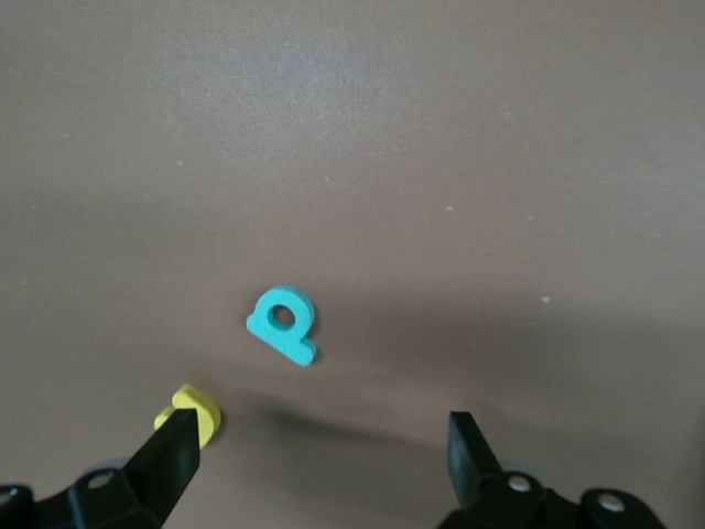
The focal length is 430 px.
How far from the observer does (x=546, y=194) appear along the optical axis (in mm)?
167

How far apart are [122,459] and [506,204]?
208 mm

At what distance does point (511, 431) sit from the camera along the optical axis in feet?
0.593

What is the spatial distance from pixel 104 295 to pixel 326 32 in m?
0.148

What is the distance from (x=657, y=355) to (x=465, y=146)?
11.5 cm

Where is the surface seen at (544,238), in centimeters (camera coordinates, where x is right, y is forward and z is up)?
(7.5, 16.9, 1.1)

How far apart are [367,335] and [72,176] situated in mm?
146

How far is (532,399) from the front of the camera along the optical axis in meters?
0.178

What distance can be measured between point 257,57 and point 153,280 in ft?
0.342

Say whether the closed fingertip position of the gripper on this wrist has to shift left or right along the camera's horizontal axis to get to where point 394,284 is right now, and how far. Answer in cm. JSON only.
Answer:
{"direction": "right", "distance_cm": 2.7}

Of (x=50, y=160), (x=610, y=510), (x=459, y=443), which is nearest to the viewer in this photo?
(x=610, y=510)

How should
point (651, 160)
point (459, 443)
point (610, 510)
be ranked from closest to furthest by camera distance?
point (610, 510), point (459, 443), point (651, 160)

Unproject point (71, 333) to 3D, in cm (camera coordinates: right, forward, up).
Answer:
(-13.1, 19.4, -3.1)

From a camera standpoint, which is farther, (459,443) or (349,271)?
(349,271)

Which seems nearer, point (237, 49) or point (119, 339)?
point (237, 49)

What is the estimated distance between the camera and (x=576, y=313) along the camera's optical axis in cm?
17.2

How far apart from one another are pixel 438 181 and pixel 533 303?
0.063m

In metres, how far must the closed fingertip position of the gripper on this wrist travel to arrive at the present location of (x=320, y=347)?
0.032

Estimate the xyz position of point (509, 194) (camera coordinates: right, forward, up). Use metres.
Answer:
(0.061, 0.168, 0.028)

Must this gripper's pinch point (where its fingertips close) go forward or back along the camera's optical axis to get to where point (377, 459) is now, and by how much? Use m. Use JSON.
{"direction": "forward", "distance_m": 0.024}

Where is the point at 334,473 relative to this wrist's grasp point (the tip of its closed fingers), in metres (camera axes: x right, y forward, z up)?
(0.001, 0.027, -0.033)

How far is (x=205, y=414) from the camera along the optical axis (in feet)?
0.605

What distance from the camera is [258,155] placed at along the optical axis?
176 mm

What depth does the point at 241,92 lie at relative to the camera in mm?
173

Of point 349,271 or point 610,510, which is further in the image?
point 349,271

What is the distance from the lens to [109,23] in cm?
17.5

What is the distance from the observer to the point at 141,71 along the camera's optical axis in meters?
0.176
